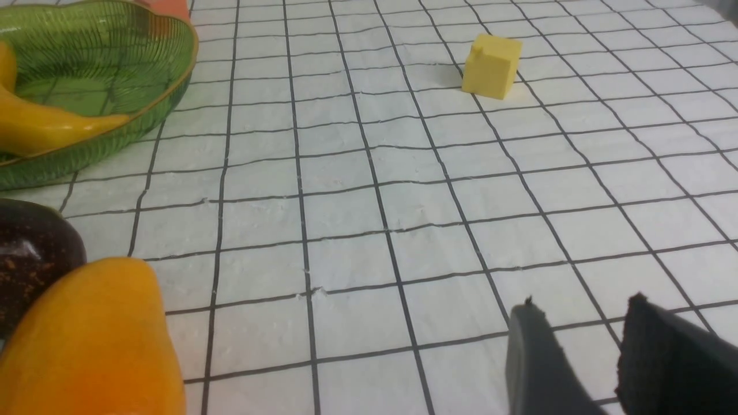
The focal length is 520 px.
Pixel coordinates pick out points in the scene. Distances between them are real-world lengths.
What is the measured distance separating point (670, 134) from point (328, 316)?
307mm

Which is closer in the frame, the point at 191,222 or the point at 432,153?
the point at 191,222

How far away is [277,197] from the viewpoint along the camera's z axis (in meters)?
0.342

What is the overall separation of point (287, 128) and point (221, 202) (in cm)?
9.0

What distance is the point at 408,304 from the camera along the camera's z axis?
28.4 cm

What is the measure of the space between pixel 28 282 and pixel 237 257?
0.339ft

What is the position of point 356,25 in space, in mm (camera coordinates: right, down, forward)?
(-13, -190, 529)

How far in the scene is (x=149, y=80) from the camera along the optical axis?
1.445ft

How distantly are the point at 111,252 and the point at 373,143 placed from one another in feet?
0.622

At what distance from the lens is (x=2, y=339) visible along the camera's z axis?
0.248 m

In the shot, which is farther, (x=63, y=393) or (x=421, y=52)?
(x=421, y=52)

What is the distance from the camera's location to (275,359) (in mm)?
258

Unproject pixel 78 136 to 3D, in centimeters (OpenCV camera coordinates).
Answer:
(-19.6, -5.2, 35.4)

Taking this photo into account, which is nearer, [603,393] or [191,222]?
[603,393]

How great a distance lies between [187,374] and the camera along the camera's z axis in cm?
25.1

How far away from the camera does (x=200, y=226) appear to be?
322 mm

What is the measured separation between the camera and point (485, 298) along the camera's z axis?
0.945 feet
